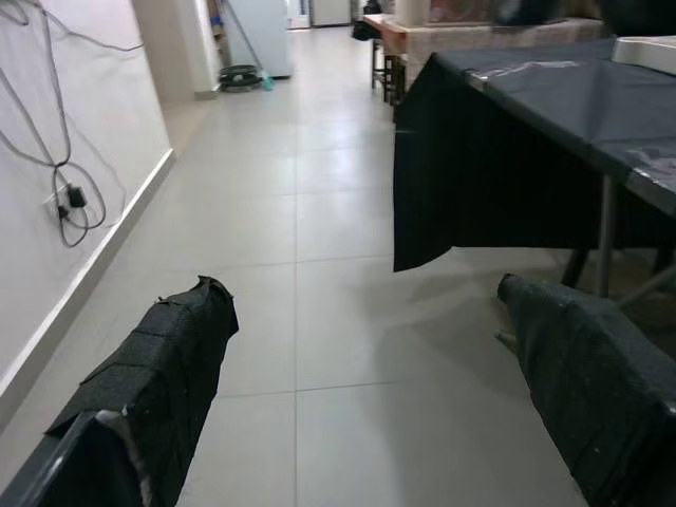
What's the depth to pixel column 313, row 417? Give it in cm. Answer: Roughly 99.9cm from the viewpoint.
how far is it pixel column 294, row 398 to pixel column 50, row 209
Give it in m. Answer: ~0.881m
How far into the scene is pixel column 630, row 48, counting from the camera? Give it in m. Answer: I'd say 0.712m.
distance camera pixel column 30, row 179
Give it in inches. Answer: Maybe 45.2in.
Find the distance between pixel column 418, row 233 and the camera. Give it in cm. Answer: About 106.8cm from the camera.
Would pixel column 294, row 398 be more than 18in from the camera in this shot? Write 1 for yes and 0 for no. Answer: 1
